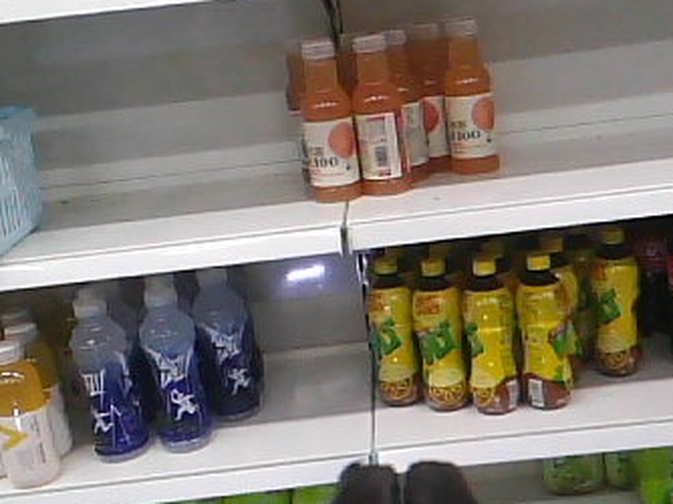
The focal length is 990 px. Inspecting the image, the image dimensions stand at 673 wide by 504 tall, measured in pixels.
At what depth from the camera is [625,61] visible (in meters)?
1.414

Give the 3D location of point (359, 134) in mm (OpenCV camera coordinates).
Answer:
(28, -146, 1240)

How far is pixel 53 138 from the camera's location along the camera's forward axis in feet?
4.893

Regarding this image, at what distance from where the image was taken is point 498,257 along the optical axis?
4.099 ft

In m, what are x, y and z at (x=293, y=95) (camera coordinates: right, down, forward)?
(-0.058, -0.208, 1.346)

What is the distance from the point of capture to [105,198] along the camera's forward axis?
145.9 cm

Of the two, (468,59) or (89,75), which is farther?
(89,75)

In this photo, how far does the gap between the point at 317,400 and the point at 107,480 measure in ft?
0.992

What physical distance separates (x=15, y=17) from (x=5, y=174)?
21.0 centimetres

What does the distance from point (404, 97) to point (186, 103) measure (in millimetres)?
366

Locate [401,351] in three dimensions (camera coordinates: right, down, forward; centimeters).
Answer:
(8.6, 13.4, 131.5)

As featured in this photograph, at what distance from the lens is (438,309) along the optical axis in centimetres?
126.2

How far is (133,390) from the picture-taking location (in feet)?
4.295

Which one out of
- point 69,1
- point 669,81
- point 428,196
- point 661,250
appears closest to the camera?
point 69,1

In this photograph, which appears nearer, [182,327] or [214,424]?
[182,327]

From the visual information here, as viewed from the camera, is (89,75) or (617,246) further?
(89,75)

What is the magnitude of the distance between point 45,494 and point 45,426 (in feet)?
0.277

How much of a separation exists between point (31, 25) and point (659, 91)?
896 millimetres

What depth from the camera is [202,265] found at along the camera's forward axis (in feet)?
3.821

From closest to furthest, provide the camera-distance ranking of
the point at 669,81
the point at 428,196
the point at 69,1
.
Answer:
1. the point at 69,1
2. the point at 428,196
3. the point at 669,81

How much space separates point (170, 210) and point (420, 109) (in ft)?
1.158

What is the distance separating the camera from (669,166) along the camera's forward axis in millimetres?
1203

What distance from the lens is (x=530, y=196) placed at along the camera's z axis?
3.789 feet
